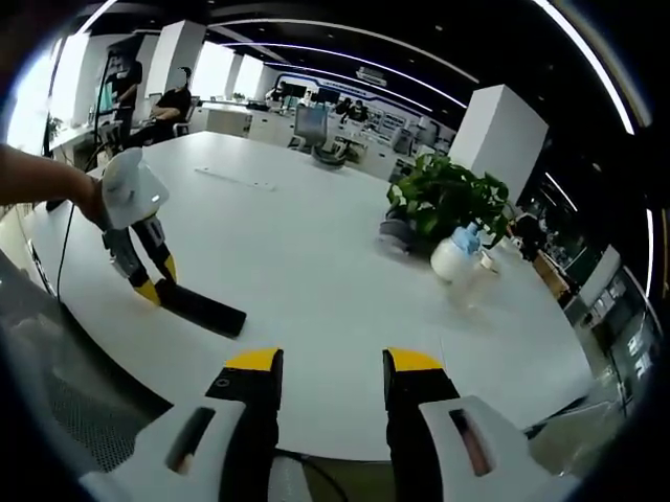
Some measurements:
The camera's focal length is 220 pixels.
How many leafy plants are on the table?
One

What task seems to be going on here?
Handling a flat black object with a gripper

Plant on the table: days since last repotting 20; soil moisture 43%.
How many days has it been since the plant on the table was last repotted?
It has been 20 days since the plant was last repotted.

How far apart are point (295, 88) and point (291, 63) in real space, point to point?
124 centimeters

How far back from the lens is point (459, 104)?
389 centimeters

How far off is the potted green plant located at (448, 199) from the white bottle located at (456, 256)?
14 centimeters

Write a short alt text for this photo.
Fisheye view of a large white table in an open office, with a leafy plant, a bottle and hand-held grippers.

